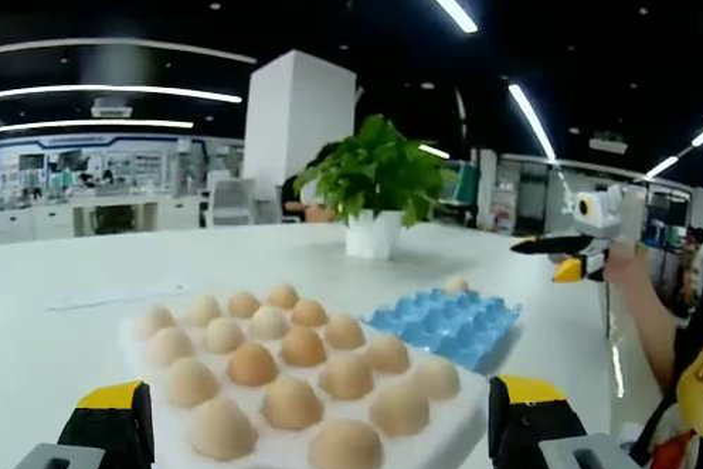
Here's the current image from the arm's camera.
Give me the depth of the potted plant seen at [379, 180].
About 63.1 centimetres
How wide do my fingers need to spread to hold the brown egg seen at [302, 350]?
About 3.5 centimetres
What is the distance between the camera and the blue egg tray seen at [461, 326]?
About 30.7 centimetres
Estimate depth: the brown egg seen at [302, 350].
About 23.8 centimetres
